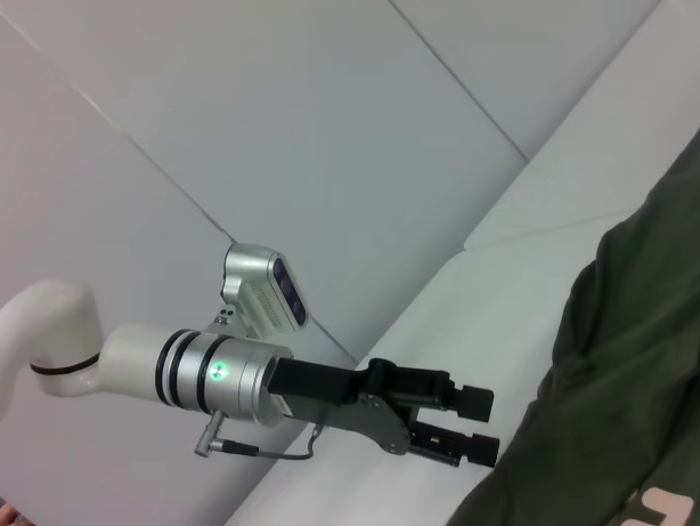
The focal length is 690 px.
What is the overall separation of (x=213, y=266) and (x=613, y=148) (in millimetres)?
535

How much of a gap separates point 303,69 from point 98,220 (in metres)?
0.354

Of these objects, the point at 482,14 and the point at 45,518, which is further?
the point at 482,14

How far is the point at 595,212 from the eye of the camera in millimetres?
716

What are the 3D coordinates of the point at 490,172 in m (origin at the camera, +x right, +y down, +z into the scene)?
(0.222, -0.142, 1.087)

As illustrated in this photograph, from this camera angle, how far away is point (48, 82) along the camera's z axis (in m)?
0.884

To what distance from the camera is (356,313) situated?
101.5 centimetres

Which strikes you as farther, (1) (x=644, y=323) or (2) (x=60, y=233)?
(2) (x=60, y=233)

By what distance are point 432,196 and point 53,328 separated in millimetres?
647

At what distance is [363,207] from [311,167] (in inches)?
3.78

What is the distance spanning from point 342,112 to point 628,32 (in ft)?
1.735

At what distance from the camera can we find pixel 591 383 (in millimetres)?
460

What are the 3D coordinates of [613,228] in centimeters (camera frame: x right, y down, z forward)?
(22.7, -2.9, 59.6)

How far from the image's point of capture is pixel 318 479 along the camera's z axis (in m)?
0.740

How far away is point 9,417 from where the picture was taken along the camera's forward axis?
0.855m

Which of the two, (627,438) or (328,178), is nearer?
(627,438)

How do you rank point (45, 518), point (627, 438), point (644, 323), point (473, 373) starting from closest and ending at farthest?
point (627, 438), point (644, 323), point (473, 373), point (45, 518)

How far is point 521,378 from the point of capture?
1.856 feet

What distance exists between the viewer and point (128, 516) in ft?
2.926

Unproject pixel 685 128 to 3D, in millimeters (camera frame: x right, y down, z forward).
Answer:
(340, -136, 705)

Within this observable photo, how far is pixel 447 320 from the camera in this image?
80.9cm

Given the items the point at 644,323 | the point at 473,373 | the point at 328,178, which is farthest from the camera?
the point at 328,178

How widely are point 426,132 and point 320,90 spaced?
0.175 metres
